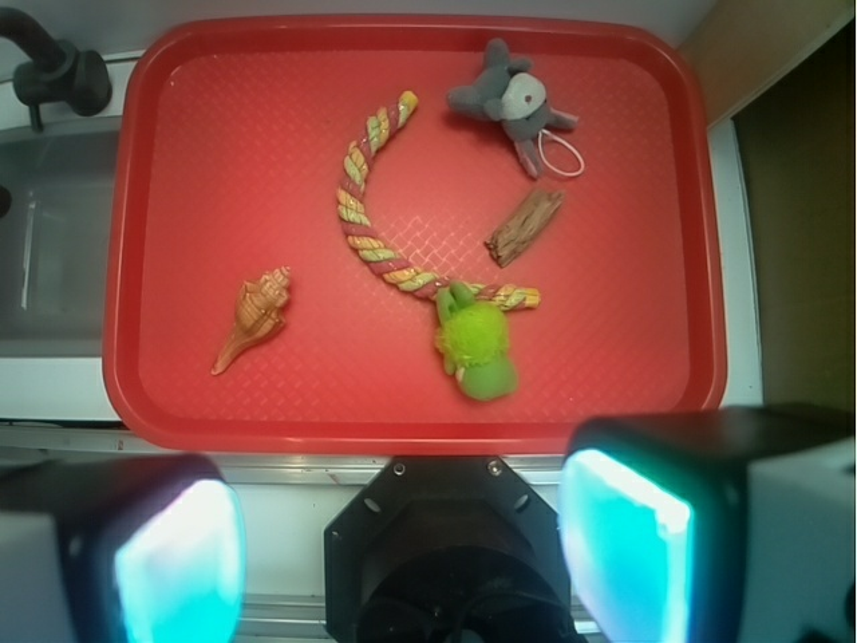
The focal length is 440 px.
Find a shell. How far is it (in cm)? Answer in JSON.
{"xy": [257, 314], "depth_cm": 26.6}
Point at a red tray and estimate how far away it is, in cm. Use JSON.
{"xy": [176, 402], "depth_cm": 28.2}
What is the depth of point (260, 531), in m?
0.283
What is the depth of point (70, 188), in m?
0.304
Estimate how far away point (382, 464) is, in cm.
28.5
